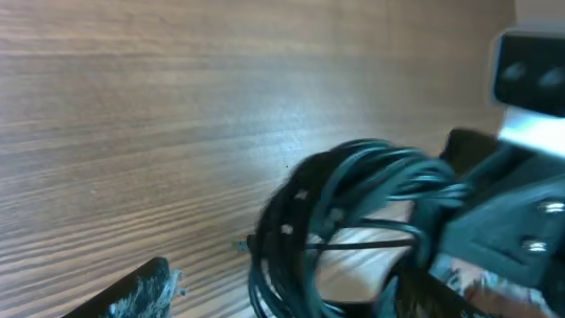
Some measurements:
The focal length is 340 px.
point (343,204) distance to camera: 120 mm.
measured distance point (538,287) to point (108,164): 285 mm.
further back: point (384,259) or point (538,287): Point (384,259).
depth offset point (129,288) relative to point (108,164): -188 mm.
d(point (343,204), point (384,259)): 374 mm.
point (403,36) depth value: 482 mm.
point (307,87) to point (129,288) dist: 328 mm.
